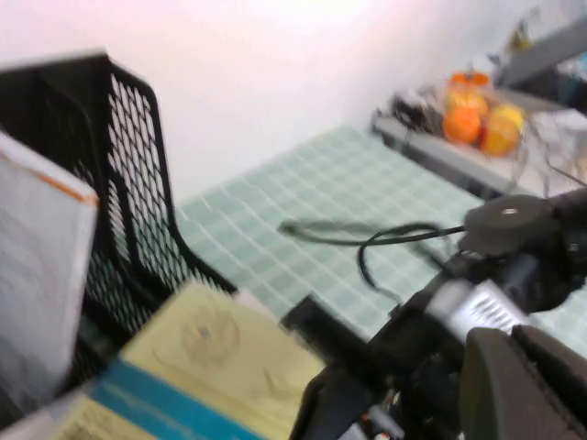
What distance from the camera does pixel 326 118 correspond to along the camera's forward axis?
1.040 metres

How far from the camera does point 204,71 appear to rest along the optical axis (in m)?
0.738

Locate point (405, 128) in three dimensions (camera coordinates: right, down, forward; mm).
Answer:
(233, -206, 1179)

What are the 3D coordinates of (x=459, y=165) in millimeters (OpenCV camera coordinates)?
(330, -122, 1126)

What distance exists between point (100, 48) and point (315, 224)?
0.401m

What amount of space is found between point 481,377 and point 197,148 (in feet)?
2.442

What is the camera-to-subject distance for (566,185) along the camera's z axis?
108.9 centimetres

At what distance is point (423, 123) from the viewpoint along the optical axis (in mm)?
1174

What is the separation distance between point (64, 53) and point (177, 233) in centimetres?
21.8

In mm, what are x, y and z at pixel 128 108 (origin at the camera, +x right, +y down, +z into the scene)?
(-178, -126, 600)

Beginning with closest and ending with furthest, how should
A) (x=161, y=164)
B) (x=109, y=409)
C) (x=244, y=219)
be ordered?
(x=109, y=409), (x=161, y=164), (x=244, y=219)

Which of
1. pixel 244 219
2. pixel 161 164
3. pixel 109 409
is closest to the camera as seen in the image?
pixel 109 409

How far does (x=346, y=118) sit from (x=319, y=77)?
0.164m

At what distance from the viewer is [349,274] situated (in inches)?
31.26

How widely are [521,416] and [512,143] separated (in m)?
1.126

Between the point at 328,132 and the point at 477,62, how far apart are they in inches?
21.68

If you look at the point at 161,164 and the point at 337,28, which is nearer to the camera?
the point at 161,164

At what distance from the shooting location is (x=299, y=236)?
2.740ft

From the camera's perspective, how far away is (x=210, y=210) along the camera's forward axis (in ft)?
2.762

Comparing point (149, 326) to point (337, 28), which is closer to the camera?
point (149, 326)

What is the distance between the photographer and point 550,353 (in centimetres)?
10.0

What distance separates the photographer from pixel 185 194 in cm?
84.6

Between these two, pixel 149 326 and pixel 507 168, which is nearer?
pixel 149 326
